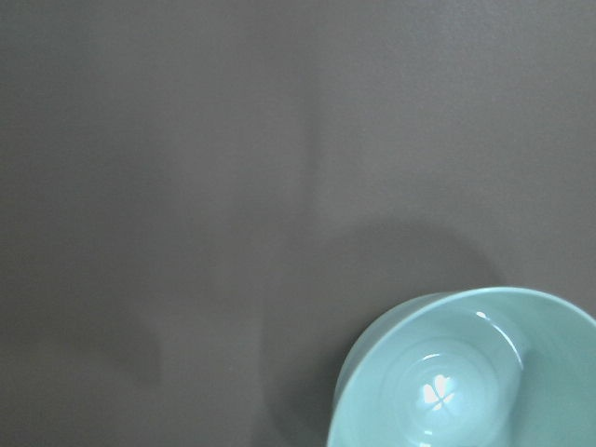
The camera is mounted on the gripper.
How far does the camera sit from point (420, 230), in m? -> 0.196 m
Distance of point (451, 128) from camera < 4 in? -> no
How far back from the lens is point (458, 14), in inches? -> 7.6 in
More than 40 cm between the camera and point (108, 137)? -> no
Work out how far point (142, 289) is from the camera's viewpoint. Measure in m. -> 0.185 m
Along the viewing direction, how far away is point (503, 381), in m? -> 0.191 m
